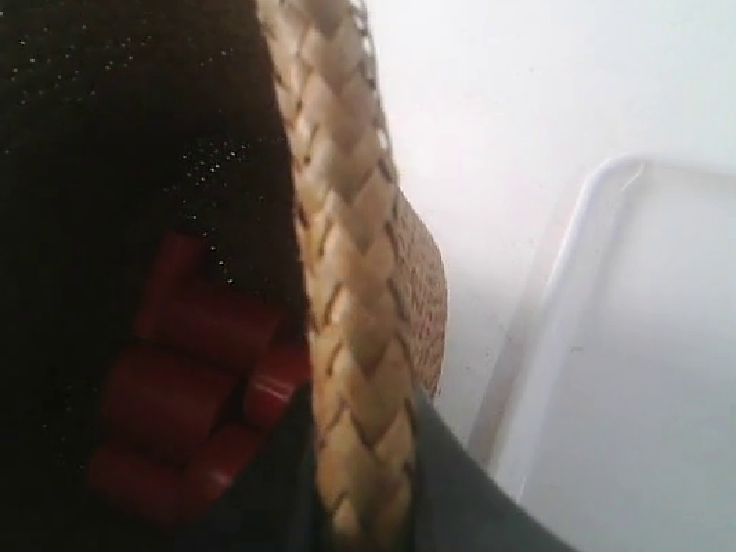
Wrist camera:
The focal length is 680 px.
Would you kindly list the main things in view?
Woven basket, red pieces, white tray
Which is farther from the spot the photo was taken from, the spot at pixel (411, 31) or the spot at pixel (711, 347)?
the spot at pixel (411, 31)
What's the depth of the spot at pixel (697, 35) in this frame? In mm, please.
approx. 390 millimeters
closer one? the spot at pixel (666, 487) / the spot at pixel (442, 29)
the spot at pixel (666, 487)
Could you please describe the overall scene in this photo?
A woven basket with a braided handle stands on a white surface, seen from close above. Several red, rounded pieces lie in its dark interior. Part of a white tray with a raised rim is visible on the right.
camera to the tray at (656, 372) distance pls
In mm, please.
approx. 313 millimeters
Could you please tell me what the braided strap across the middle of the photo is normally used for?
It is normally used as a handle for lifting and carrying.
